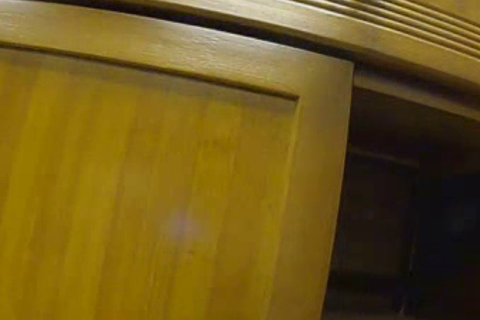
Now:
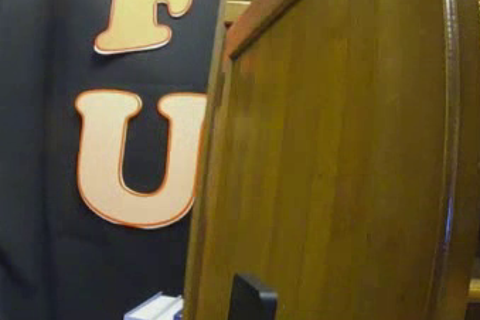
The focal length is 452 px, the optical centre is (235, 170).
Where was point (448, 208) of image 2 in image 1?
moved
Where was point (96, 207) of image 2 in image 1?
out of view
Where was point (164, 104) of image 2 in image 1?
out of view
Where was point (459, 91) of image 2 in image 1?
moved
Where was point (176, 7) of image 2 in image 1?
out of view
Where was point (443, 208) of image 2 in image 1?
moved
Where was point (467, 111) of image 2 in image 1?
moved
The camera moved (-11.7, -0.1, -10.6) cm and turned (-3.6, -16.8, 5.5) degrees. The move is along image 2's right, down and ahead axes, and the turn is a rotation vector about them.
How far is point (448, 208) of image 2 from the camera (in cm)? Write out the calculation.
In image 1: it moved, so can't triangulate
Depth by eye ≈ 10.8 cm
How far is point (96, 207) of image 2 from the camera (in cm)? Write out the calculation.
In image 1: out of view, so can't triangulate
Depth by eye ≈ 90.2 cm
